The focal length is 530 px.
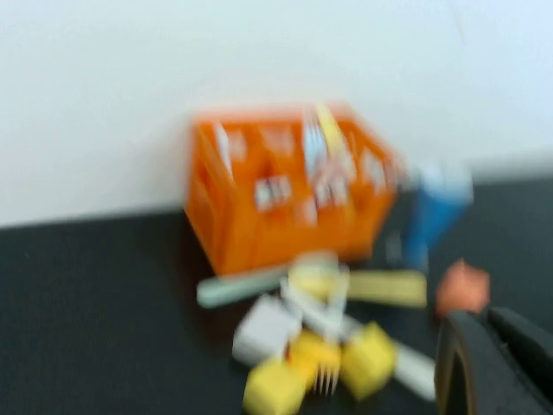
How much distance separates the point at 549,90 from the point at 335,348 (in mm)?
588

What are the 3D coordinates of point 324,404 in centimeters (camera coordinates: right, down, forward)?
(4.2, 17.1, 46.1)

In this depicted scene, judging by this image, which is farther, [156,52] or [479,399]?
[156,52]

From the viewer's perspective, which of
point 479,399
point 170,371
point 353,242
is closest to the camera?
point 479,399

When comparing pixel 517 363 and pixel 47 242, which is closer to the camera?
pixel 517 363

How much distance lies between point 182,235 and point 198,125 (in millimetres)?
126

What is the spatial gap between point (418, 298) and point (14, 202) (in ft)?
1.470

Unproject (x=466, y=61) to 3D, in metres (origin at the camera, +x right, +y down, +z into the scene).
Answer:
(0.251, -0.194, 0.712)

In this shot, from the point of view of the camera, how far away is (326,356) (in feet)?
1.582

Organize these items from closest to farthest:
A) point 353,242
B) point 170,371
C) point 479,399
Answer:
point 479,399, point 170,371, point 353,242

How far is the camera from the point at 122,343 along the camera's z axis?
47.6cm

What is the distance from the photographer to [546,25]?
731 millimetres

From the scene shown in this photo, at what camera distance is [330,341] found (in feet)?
1.666

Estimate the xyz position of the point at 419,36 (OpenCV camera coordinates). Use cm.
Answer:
(17.3, -20.7, 65.1)

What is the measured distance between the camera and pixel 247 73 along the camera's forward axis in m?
0.580

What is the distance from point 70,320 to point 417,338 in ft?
1.117

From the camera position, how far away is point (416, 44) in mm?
655

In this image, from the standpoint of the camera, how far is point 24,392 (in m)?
0.425

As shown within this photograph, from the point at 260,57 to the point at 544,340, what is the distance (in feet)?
1.699

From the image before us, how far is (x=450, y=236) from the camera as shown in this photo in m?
0.764

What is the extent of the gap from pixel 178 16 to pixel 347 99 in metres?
0.245

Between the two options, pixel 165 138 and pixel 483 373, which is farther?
pixel 165 138

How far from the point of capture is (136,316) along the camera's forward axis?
0.502m
